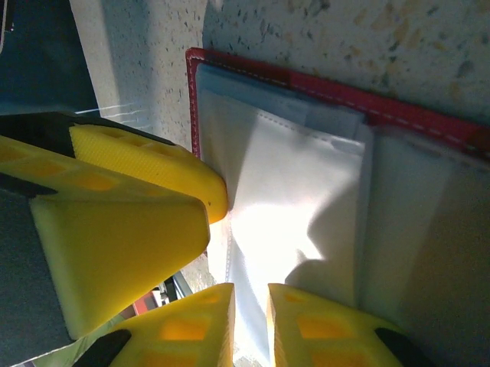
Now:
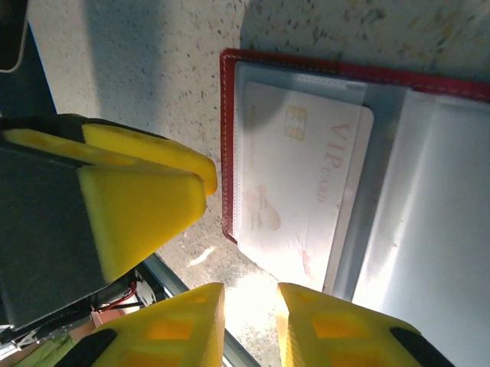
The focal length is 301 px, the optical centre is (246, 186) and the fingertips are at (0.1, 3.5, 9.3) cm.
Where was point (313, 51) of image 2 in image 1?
[262, 51]
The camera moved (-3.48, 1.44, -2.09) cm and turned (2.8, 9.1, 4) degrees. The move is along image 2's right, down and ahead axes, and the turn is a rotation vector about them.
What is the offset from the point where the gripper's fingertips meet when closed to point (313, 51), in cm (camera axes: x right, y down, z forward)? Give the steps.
Same point in image 1: (262, 51)
Lens distortion: small
With the camera's turn undone = (262, 51) rotated by (-2.8, -9.1, -4) degrees = (205, 68)
Disparity in x = 205 − 313 = -108 px
Pixels from centre = 205 − 246 = -41 px
Depth = (focal length × move right − pixels from centre × move ahead) / disparity = (301 × (-3.48) − (-41) × (-2.09)) / (-108) = (-1047.48 − 85.69) / (-108) = -1133.17 / (-108) = 10.5 cm
Right of the camera = (x − centre x) × depth / focal length = (313 − 246) × 10.5 / 301 = 2.3 cm
Down from the camera = (y − centre y) × depth / focal length = (51 − 186) × 10.5 / 301 = -4.7 cm
From the fingertips = (right, down, depth) − fingertips = (2.3, -4.7, 10.5) − (0.1, 3.5, 9.3) = (2.2, -8.2, 1.2) cm
Would the fingertips close on that exact spot? no
